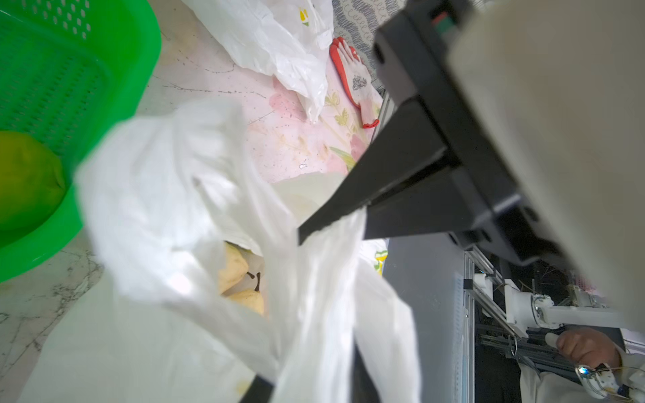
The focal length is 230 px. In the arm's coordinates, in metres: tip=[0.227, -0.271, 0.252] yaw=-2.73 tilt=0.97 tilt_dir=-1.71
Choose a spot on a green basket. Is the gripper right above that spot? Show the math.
Green basket: pixel (79, 49)
Where the gripper would land: (200, 291)
Offset right in the picture ≈ -0.158 m
Offset up in the picture ≈ 0.239 m
Picture right, in the arm's axes = (cos(yaw), sin(yaw)) = (cos(-2.73), sin(-2.73)) = (-0.916, -0.400)
Picture up, in the arm's axes = (-sin(yaw), cos(yaw)) = (0.400, -0.916)
Move = offset right × picture right + offset up × picture up = -0.158 × (-0.916, -0.400) + 0.239 × (0.400, -0.916) = (0.240, -0.156) m
Goal = tip + move = (0.227, -0.271) + (0.240, -0.156) = (0.467, -0.427) m
Distance to move = √(0.240² + (-0.156)²) = 0.286 m
Lined up (within 0.02 m)? 0.286 ≥ 0.02, so no
